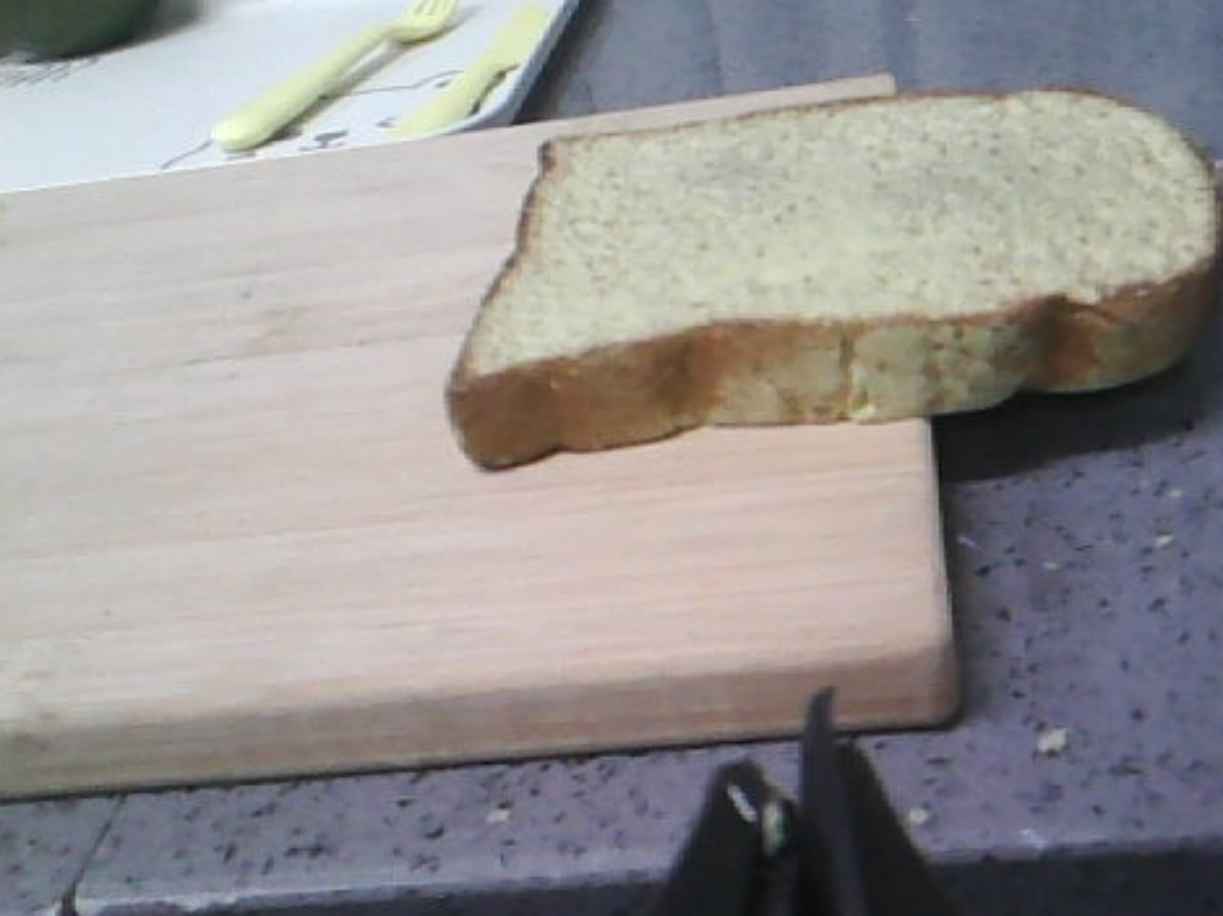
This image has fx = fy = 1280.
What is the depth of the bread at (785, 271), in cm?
23.9
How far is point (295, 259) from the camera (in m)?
0.320
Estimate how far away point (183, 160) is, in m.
0.440
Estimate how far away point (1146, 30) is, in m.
0.417
